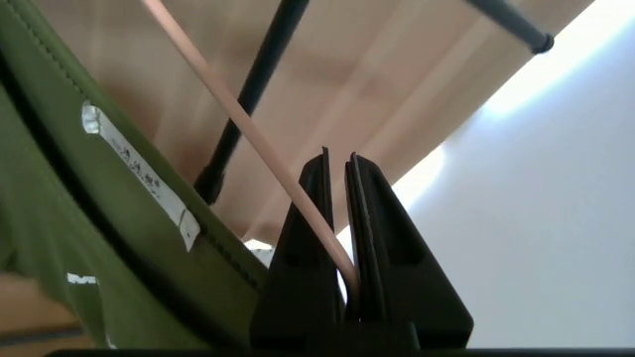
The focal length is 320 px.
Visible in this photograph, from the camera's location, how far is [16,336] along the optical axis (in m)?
0.754

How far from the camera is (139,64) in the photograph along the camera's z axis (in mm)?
598

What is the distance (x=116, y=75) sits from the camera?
1.982 ft

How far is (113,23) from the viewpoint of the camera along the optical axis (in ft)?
1.718

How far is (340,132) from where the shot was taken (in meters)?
0.879

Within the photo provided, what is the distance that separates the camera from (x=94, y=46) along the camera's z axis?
54.9 cm

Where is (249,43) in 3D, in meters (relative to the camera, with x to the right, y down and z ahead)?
(-0.134, -0.270, 0.629)

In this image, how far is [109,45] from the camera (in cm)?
55.3

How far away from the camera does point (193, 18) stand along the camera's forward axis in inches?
22.25

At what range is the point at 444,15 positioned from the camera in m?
0.658

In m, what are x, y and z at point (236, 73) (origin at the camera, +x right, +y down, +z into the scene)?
(-0.170, -0.224, 0.674)

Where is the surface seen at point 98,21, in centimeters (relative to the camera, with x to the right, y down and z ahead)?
(-35.8, -26.0, 51.7)
